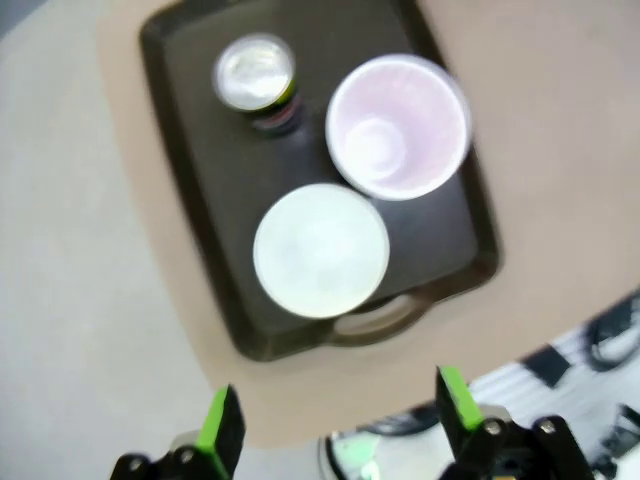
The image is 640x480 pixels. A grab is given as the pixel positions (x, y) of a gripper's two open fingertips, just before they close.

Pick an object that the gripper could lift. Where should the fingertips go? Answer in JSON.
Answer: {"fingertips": [[218, 109], [305, 65]]}

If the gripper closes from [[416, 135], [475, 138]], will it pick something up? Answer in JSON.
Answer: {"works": true}

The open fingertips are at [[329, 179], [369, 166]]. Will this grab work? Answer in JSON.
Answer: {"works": true}

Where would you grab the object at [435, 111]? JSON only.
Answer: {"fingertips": [[375, 214], [376, 162]]}

